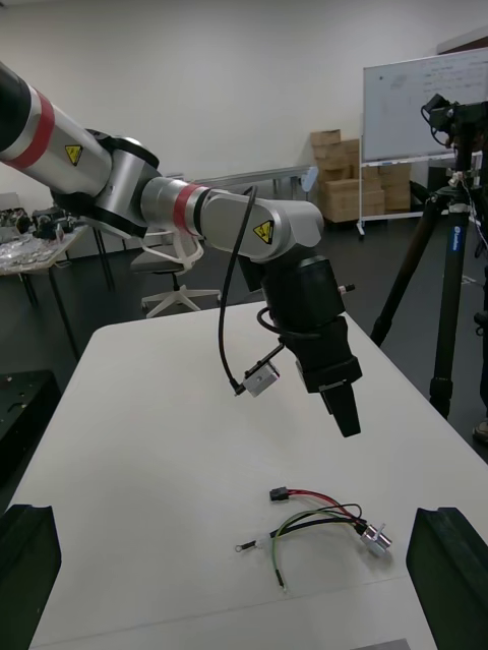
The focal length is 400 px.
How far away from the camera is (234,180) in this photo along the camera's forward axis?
450.9cm

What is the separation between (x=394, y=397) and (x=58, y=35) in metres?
4.956

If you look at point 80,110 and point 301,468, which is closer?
point 301,468

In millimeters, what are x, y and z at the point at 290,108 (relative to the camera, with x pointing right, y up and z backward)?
(508, 2382, -4373)

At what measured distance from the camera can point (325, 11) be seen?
404.1 cm

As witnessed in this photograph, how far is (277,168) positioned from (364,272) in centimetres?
192.8

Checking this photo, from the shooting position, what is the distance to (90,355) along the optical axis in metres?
1.072

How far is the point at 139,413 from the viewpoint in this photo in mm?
804

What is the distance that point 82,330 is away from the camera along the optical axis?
9.520 ft

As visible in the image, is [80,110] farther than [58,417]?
Yes

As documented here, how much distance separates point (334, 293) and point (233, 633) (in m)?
0.383

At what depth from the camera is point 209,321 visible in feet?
3.873

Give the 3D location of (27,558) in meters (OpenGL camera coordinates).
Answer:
(-0.046, -0.049, -0.083)

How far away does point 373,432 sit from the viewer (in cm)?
67.8

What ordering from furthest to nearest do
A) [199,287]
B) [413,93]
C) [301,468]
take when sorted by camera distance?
1. [413,93]
2. [199,287]
3. [301,468]

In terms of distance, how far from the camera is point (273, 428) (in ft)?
2.350

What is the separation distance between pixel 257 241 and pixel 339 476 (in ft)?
1.264

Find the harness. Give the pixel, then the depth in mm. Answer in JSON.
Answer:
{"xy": [324, 519], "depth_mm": 528}
